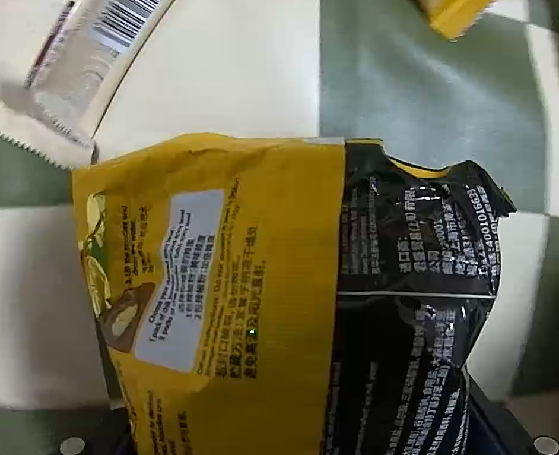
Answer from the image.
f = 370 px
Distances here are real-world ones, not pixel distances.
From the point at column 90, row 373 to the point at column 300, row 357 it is 121 millimeters.
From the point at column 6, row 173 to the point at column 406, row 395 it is 175 millimeters.
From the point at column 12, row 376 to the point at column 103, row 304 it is 120 millimeters.
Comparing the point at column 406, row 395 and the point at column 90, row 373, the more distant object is the point at column 90, row 373.
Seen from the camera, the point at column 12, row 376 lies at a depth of 132 millimeters.
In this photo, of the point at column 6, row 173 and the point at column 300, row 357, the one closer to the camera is the point at column 300, row 357.
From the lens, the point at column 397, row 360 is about 62 millimeters away.
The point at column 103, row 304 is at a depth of 76 millimeters.
